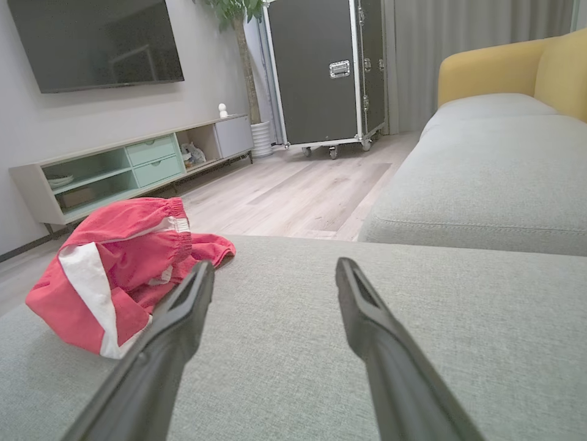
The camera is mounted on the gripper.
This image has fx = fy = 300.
pixel [349, 225] distance from viewpoint ... 4.6 ft
pixel [216, 210] distance from viewpoint ... 6.2 ft
pixel [270, 165] distance from viewpoint ... 9.5 ft
pixel [239, 301] distance from viewpoint ... 1.1 ft
pixel [43, 233] distance from viewpoint ... 5.9 ft
pixel [132, 392] distance from viewpoint ... 0.2 ft
pixel [85, 389] depth value ... 0.8 ft
pixel [239, 301] to pixel [270, 165] dist ... 8.7 ft
